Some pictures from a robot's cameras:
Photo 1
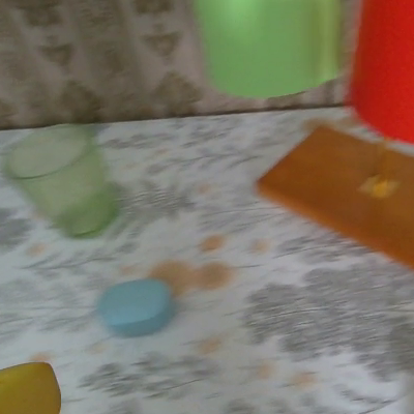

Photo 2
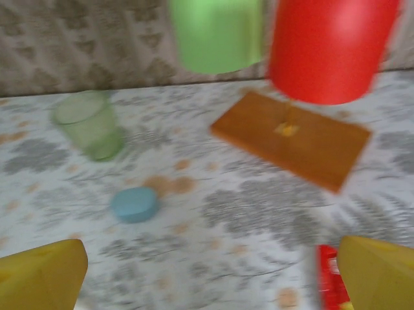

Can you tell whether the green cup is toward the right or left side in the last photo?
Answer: left
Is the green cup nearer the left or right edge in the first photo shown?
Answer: left
